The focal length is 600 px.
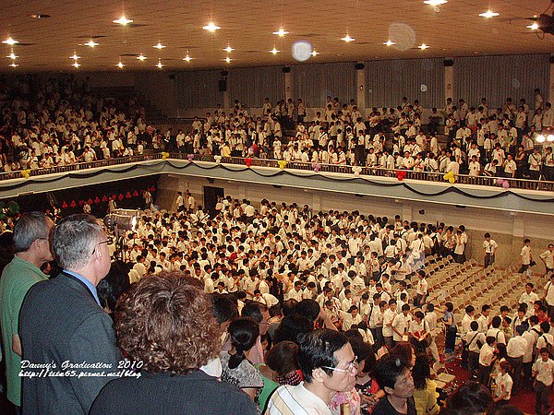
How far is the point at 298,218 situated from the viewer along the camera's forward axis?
20.1 meters

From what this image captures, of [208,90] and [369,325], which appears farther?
[208,90]

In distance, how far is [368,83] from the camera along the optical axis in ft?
79.9

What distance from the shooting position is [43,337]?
7.97 feet

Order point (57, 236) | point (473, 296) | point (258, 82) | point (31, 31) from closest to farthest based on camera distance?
point (57, 236)
point (31, 31)
point (473, 296)
point (258, 82)

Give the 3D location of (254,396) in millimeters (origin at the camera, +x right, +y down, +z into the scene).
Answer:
(-156, 1303, 4152)

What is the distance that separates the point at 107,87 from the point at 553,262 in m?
22.0

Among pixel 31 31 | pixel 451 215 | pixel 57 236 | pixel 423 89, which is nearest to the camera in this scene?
pixel 57 236

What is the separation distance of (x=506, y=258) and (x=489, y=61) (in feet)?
23.8

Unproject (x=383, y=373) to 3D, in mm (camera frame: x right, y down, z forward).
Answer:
(830, 1290, 4684)

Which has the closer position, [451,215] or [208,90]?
[451,215]

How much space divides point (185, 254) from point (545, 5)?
10.4 meters

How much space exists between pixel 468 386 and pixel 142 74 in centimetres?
2817

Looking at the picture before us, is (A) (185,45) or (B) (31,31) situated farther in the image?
(A) (185,45)

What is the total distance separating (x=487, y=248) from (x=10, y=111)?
18.0m

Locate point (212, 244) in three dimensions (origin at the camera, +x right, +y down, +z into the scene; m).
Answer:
(-1.72, 1.00, 16.12)

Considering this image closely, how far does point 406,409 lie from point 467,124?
1693 centimetres

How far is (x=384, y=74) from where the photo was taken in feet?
78.3

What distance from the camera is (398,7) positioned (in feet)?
30.0

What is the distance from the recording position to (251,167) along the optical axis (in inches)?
896

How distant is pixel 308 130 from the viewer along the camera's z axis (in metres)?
23.0

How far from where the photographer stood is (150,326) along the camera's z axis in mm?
2012

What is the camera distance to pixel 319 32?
12570 millimetres
